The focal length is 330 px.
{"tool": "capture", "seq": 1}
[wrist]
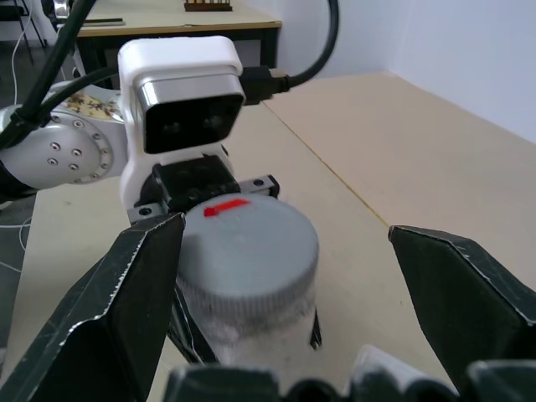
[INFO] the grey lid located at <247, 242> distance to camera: 106mm
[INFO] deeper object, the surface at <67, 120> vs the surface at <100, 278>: the surface at <67, 120>
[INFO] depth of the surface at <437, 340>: 80mm
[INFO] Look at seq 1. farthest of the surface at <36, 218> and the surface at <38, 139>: the surface at <36, 218>
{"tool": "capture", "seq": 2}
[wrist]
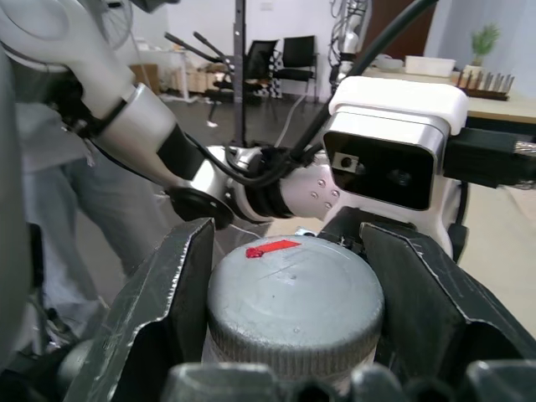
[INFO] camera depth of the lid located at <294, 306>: 77mm
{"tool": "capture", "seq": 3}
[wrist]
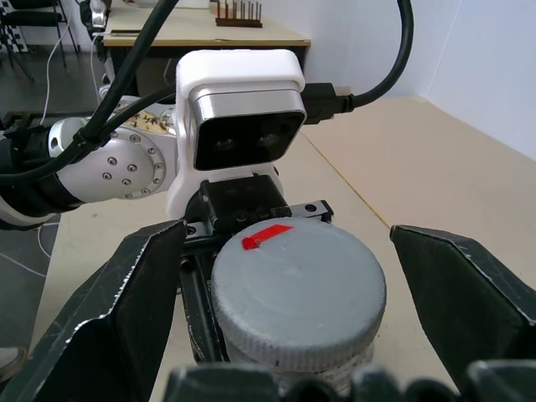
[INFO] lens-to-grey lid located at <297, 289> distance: 88mm
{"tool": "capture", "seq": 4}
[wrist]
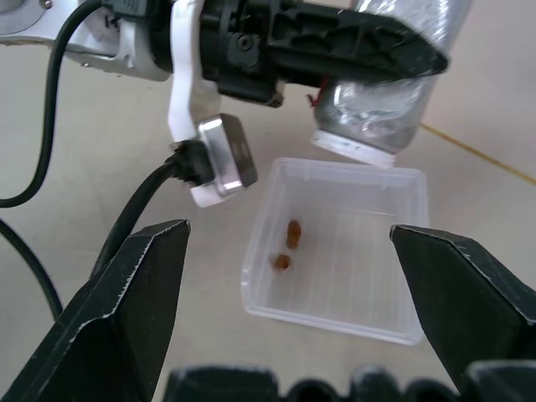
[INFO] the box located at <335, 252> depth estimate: 250mm
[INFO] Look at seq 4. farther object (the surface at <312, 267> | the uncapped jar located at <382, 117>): the surface at <312, 267>
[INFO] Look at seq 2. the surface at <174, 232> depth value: 83mm
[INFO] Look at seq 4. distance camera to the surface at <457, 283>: 71mm
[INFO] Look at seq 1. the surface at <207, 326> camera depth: 101mm
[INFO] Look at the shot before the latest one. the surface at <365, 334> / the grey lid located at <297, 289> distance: 20mm
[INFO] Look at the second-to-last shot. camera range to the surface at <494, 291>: 63mm
